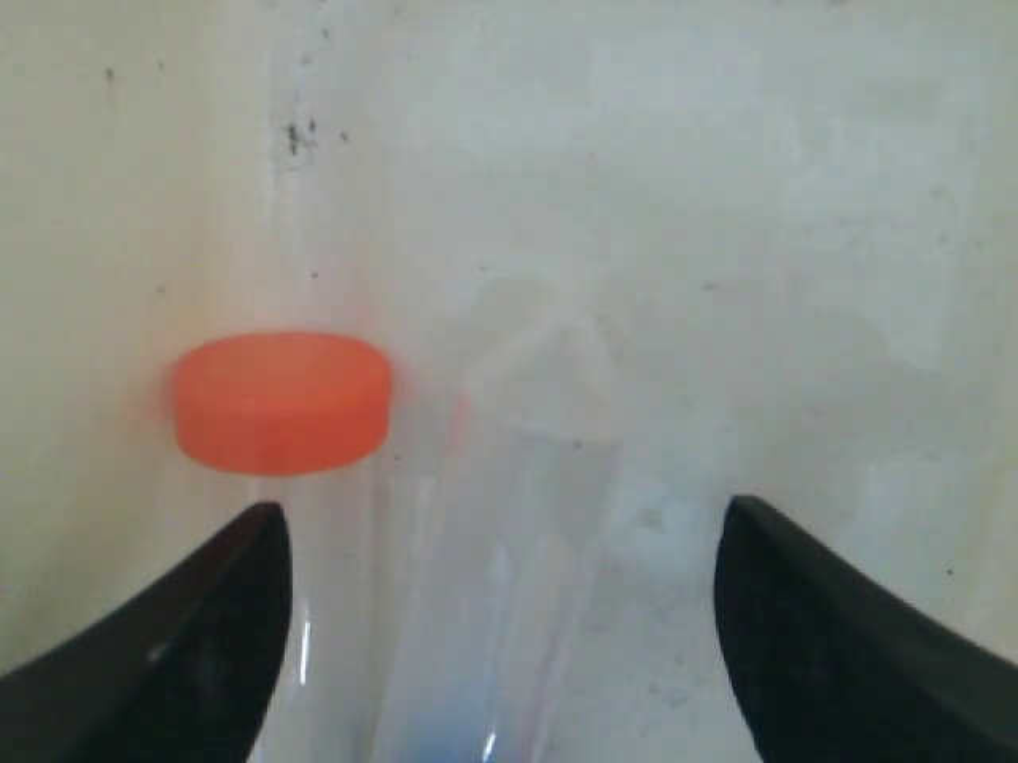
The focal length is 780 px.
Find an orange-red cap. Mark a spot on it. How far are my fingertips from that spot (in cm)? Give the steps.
Where the fingertips would meet: pixel (502, 555), depth ≈ 12.0 cm
Orange-red cap: pixel (280, 399), depth ≈ 12.0 cm
Ahead = object depth - fingertip depth = 12.0 - 12.0 = 0.0 cm
Right of the fingertips ≈ -3.4 cm
Down from the fingertips ≈ -2.4 cm
Distance = √(ahead² + right² + down²) = √(0.0² + (-3.4)² + (-2.4)²) = 4.2 cm
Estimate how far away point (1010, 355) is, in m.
0.115
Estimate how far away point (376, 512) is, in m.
0.147
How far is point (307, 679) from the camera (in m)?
0.160
